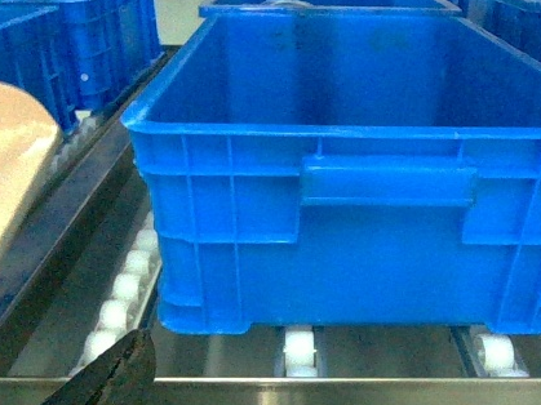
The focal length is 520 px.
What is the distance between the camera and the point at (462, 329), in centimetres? It's about 40.3 cm away.
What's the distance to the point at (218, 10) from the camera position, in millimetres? Roughly 687 mm from the viewpoint.
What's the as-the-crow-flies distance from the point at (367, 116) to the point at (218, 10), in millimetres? About 246 mm.
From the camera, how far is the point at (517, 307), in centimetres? About 37.1 cm from the camera.
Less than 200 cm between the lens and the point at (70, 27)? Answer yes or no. Yes.
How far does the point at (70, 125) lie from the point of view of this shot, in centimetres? Roughly 77.7 cm.
